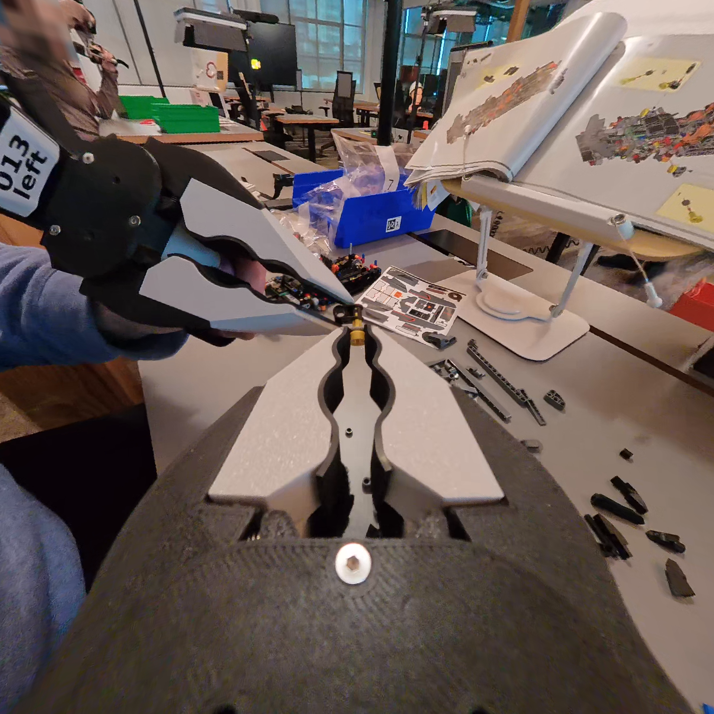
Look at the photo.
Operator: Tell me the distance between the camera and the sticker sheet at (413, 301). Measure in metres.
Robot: 0.495m
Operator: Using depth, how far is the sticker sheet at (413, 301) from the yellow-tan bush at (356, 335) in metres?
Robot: 0.375m
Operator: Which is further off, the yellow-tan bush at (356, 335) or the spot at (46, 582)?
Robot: the spot at (46, 582)
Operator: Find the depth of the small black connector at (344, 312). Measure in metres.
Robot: 0.154m
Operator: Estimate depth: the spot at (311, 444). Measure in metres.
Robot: 0.075m
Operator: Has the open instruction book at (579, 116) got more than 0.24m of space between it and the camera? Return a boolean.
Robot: true
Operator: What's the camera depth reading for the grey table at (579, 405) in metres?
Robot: 0.350m
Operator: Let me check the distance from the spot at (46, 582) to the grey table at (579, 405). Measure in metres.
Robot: 0.514m
